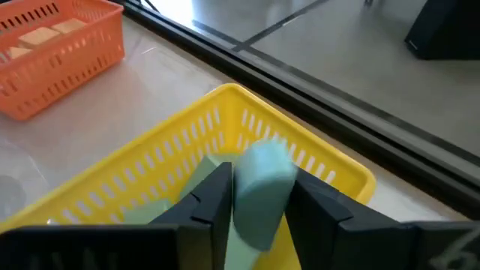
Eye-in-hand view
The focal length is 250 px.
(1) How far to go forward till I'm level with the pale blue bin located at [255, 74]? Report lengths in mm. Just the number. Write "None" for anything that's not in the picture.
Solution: None
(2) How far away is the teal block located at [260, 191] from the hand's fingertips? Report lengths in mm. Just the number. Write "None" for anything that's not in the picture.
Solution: 25
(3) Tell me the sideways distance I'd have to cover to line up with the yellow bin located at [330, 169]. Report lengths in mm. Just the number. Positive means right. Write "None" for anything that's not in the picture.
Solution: 43
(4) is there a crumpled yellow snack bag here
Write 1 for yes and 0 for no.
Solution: 0
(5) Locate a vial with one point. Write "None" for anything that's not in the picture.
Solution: None
